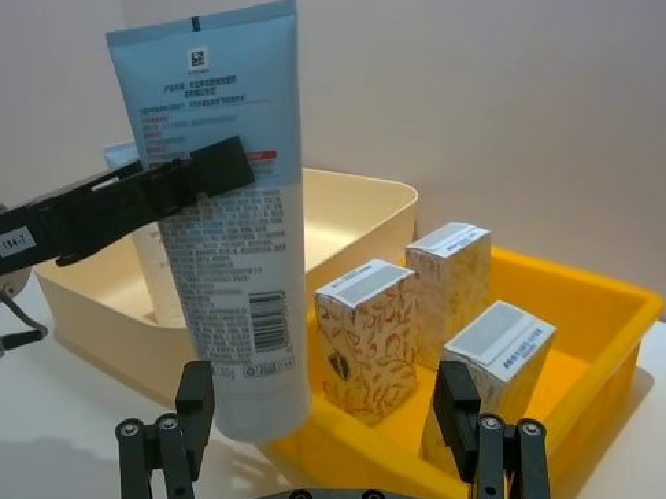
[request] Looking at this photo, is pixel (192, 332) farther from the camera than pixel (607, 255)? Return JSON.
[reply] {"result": false}
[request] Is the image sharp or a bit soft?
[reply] A bit soft and grainy
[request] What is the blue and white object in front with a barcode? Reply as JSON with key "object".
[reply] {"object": "squeeze tube"}
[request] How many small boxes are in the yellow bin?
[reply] Three boxes
